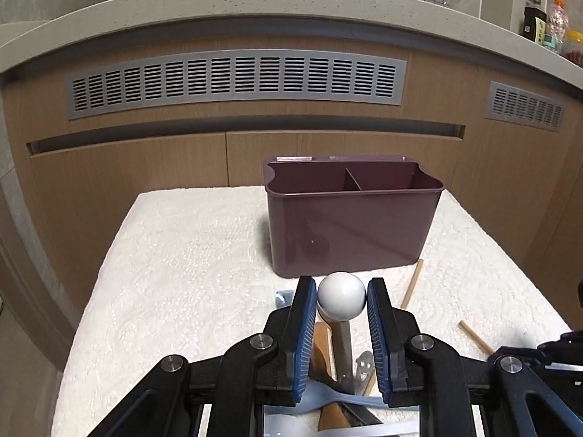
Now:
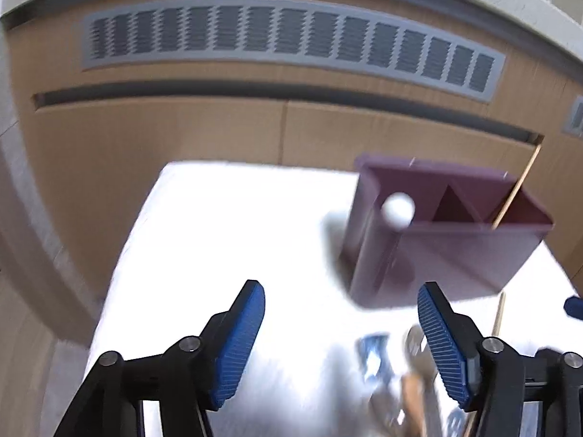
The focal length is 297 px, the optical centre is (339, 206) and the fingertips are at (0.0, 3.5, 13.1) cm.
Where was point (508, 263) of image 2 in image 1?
[415, 231]
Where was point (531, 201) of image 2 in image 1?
[424, 172]
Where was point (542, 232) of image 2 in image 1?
[435, 196]
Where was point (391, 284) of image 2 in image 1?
[308, 258]
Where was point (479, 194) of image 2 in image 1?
[374, 174]
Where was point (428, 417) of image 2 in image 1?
[336, 356]
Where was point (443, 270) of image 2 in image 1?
[356, 243]
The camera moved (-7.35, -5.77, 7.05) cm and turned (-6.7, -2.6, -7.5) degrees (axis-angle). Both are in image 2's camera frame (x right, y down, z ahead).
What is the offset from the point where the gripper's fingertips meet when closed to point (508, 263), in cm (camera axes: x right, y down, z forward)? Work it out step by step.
In image 1: (415, 231)
Lens distortion: too large to triangulate
Estimated depth: about 24.3 cm
Right of the camera: about 16.0 cm
Down from the camera: about 5.4 cm
Offset = (right, down, depth) - fingertips = (16.0, 5.4, 24.3) - (0.0, 3.5, 13.1) = (16.0, 1.9, 11.2) cm
If I closed now, would that point be between the fingertips? no
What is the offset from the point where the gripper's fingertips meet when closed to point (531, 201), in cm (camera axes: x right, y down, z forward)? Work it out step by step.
In image 1: (424, 172)
Lens distortion: too large to triangulate
Estimated depth: about 25.7 cm
Right of the camera: about 19.5 cm
Down from the camera: about -0.5 cm
Offset = (right, down, depth) - fingertips = (19.5, -0.5, 25.7) - (0.0, 3.5, 13.1) = (19.5, -4.0, 12.6) cm
If I closed now, would that point be between the fingertips? no
